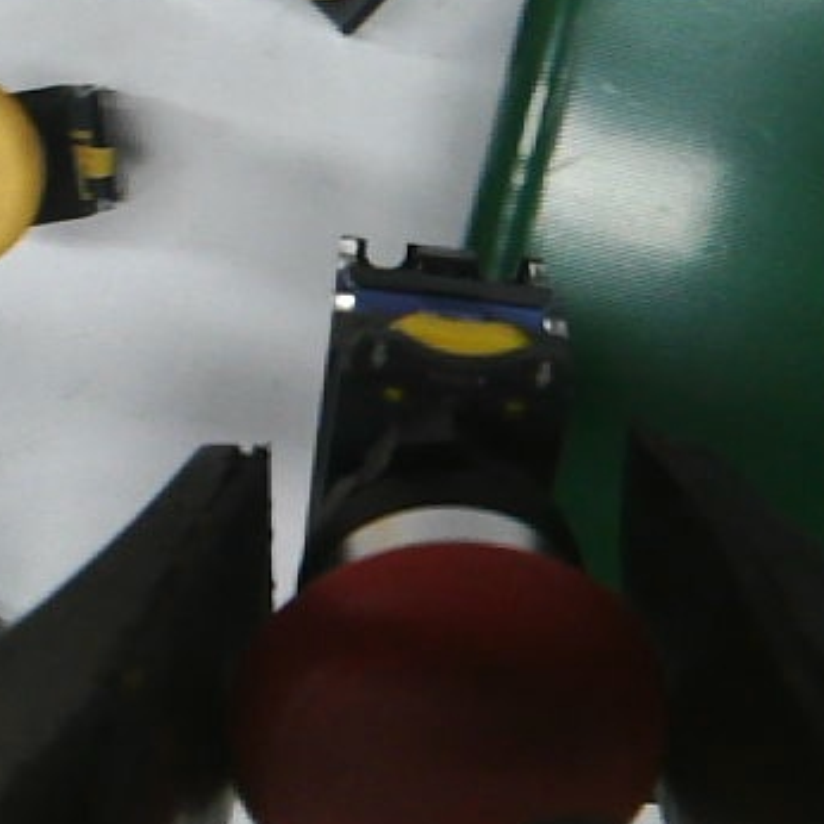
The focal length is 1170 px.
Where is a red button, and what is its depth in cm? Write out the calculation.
Position in the image: (448, 698)
Edges: (236, 712), (665, 712)
Size in pixels = 665 - 236 = 429 px
Physical size ~ 3.7 cm
Distance from the camera = focal length * physical size / size in pixels = 1170 * 3.7 / 429 = 10.1 cm
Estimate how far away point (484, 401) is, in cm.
13.0
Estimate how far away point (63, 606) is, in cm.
8.7
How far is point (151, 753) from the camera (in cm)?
8.2
